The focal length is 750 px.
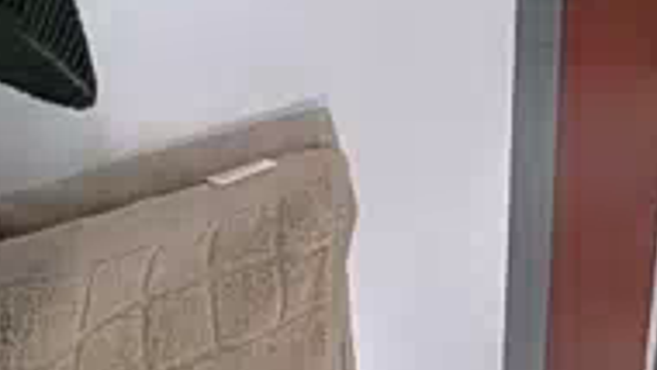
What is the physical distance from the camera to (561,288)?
2.280 m

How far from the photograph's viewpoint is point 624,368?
2.781 m

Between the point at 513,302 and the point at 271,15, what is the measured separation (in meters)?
1.880

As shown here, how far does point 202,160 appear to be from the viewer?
0.946ft

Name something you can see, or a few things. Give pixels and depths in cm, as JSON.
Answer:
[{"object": "small white label", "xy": [240, 171], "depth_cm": 29.8}]

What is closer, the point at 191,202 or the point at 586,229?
the point at 191,202

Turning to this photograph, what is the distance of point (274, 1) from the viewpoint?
0.303 metres

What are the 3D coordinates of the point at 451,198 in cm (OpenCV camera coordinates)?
(6.6, 0.8, 39.9)

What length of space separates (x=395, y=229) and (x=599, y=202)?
7.142 ft

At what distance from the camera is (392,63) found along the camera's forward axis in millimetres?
354

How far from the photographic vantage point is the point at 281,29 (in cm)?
30.7

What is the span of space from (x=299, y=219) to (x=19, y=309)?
11.7 centimetres

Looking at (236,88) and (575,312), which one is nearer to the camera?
(236,88)

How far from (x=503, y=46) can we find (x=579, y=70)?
1849mm

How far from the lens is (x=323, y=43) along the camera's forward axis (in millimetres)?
322

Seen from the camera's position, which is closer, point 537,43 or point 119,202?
point 119,202

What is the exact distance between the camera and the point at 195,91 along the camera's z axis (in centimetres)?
28.2

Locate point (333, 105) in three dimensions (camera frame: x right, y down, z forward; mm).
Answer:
(3, -34, 330)
